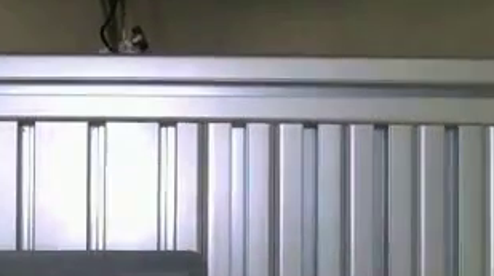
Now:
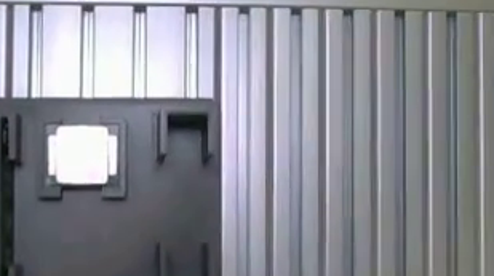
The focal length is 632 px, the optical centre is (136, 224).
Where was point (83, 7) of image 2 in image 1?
[17, 121]
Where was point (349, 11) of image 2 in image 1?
[381, 126]
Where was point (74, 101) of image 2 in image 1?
[8, 254]
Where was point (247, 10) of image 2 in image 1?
[243, 124]
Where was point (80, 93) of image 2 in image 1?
[17, 237]
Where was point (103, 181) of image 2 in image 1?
out of view
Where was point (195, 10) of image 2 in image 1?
[173, 125]
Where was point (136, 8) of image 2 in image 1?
[93, 123]
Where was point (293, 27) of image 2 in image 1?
[306, 148]
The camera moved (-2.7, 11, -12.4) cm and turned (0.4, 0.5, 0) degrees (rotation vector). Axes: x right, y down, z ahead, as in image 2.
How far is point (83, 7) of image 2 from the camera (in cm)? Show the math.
In image 1: (17, 121)
Lens distortion: small
With the camera's turn undone = (17, 121) rotated by (-0.4, -0.5, 0) degrees = (11, 125)
Disparity in y = 125 - 7 = 118 px
Pixels from centre = 125 - 224 = -99 px
Depth = (focal length * move down - pixels from centre * move ahead) / disparity = (632 * 11 - (-99) * (-12.4)) / 118 = (6952 - 1227.6) / 118 = 5724.4 / 118 = 48.5 cm
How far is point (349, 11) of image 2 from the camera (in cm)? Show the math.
In image 1: (381, 126)
Lens distortion: small
With the camera's turn undone = (381, 126) rotated by (-0.4, -0.5, 0) degrees = (374, 131)
Disparity in y = 131 - 11 = 120 px
Pixels from centre = 131 - 224 = -93 px
Depth = (focal length * move down - pixels from centre * move ahead) / disparity = (632 * 11 - (-93) * (-12.4)) / 120 = (6952 - 1153.2) / 120 = 5798.8 / 120 = 48.3 cm
